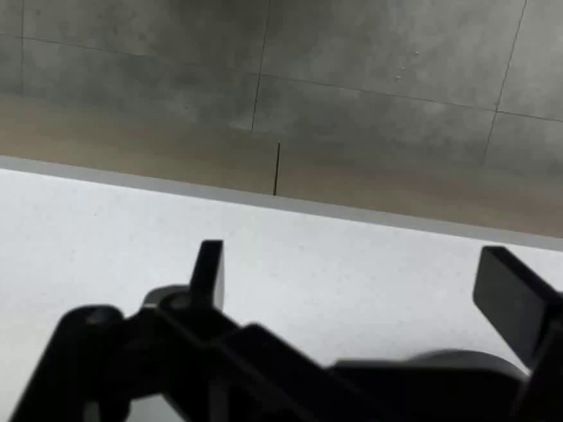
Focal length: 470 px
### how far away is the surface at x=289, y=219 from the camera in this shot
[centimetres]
37 cm

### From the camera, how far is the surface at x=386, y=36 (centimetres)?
121 cm

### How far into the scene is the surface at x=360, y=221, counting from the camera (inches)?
15 in

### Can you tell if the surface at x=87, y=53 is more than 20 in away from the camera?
Yes

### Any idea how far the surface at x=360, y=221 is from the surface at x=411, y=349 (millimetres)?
120 mm

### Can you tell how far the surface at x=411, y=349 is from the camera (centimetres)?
40 cm

